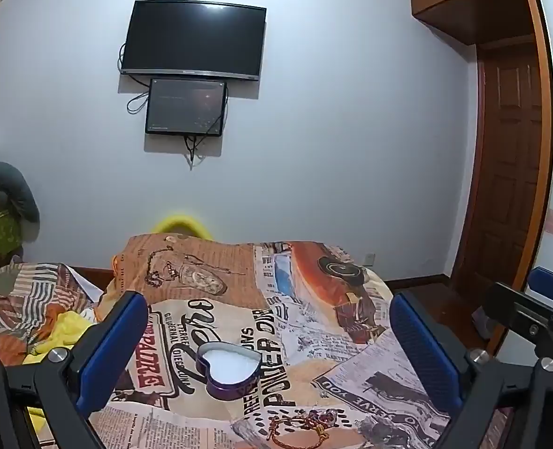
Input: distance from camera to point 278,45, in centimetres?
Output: Roughly 139.0cm.
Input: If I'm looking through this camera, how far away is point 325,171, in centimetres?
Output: Roughly 166.2cm.
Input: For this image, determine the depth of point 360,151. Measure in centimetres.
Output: Roughly 168.5cm.
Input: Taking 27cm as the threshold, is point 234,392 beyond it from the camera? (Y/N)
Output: Y.
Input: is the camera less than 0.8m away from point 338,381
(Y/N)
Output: Y.
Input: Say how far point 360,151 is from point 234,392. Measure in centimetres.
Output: Roughly 160.5cm.
